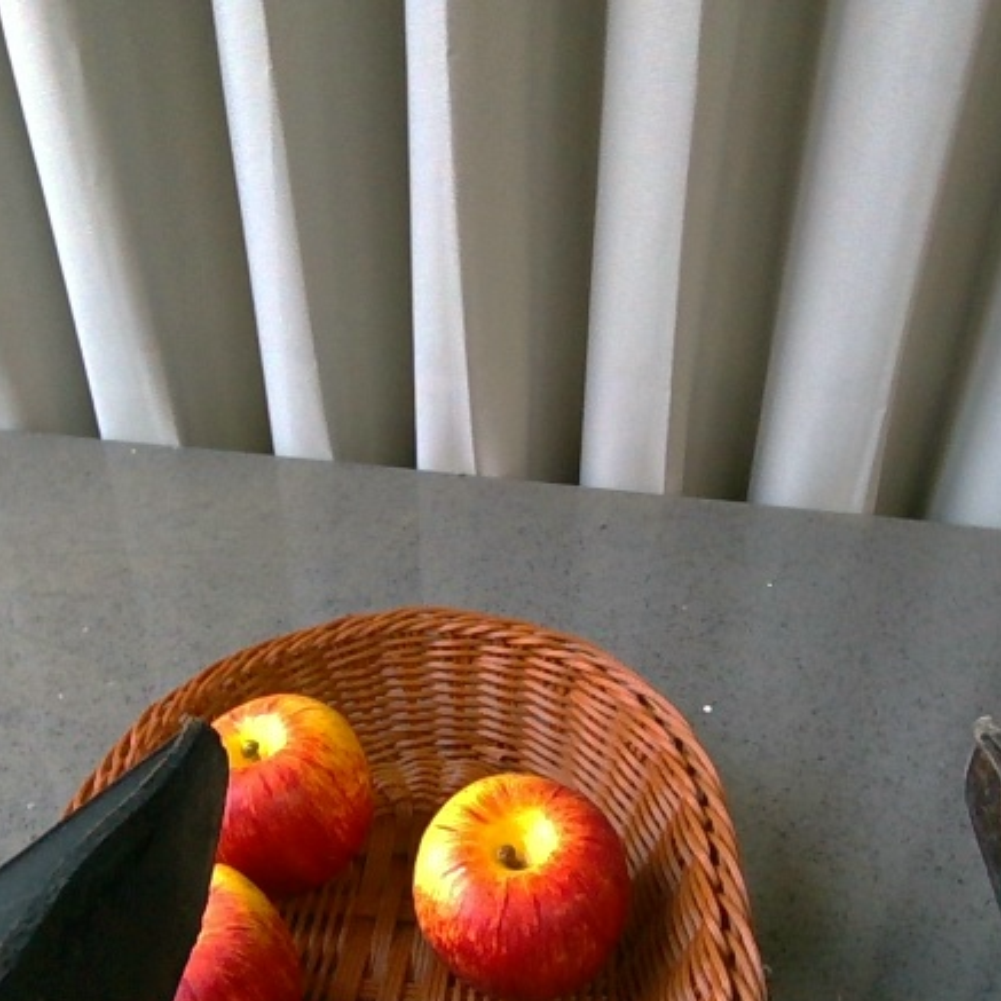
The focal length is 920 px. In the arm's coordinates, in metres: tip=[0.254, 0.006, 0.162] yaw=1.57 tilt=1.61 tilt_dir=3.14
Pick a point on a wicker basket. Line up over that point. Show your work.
Wicker basket: at (702, 802)
Going straight down, the gripper lands: below the image
Error right in the image ≈ 0.067 m
Error up in the image ≈ 0.166 m
Image right, in the arm's axes = (cos(yaw), sin(yaw)) = (cos(1.57), sin(1.57)) = (0.001, 1.000)
Image up, in the arm's axes = (-sin(yaw), cos(yaw)) = (-1.000, 0.001)
Move = error right · image right + error up · image up = 0.067 · (0.001, 1.000) + 0.166 · (-1.000, 0.001) = (-0.166, 0.067) m
Target = tip + move = (0.254, 0.006) + (-0.166, 0.067) = (0.088, 0.073) m
Distance to move = √((-0.166)² + 0.067²) = 0.179 m
Already lined up (within 0.02 m)? 0.179 ≥ 0.02, so no
